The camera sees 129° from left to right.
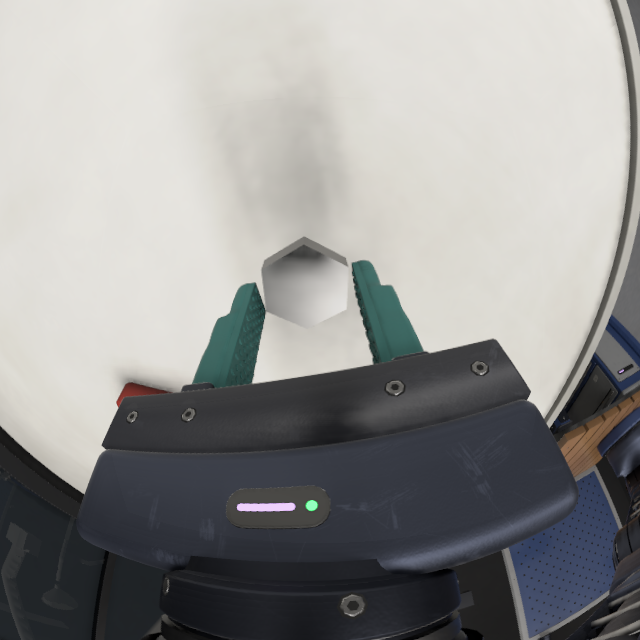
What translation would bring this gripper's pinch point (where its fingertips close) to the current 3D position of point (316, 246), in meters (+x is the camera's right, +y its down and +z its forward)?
(0.006, -0.019, -0.014)

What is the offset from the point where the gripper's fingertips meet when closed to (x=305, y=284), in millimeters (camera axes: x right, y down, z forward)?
(0, -1, -8)

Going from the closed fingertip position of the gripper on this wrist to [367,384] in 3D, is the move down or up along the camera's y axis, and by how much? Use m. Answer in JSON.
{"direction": "down", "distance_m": 0.032}

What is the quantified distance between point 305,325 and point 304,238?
0.159 feet

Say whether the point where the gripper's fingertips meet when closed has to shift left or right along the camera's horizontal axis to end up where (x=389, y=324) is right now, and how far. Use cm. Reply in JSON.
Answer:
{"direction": "right", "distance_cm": 3.1}

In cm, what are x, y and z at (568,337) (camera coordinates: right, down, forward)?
(32.9, 2.3, 27.4)

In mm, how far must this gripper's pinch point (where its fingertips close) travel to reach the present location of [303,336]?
107

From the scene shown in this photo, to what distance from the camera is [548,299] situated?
23.8 cm

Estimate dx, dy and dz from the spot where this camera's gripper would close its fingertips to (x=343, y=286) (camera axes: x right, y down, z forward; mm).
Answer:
(19, 0, -7)

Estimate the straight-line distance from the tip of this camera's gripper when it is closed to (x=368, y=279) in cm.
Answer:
3.9

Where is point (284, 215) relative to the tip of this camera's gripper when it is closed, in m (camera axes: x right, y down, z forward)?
(-0.018, -0.056, 0.038)

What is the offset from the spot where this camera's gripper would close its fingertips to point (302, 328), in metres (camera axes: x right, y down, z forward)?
(-0.008, 0.025, 0.097)

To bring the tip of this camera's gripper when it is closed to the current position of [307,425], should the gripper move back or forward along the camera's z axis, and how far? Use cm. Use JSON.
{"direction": "back", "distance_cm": 9.5}

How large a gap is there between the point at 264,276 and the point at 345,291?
0.138ft

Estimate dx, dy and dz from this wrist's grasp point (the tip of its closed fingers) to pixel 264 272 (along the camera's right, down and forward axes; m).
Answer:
(-0.020, -0.006, -0.013)

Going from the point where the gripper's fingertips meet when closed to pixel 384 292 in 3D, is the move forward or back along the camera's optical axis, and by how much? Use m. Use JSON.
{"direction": "back", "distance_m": 0.038}

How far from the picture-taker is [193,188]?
173 millimetres

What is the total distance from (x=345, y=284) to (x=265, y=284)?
4.1 cm

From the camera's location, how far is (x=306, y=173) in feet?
0.566

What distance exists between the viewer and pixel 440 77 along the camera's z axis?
12.9cm
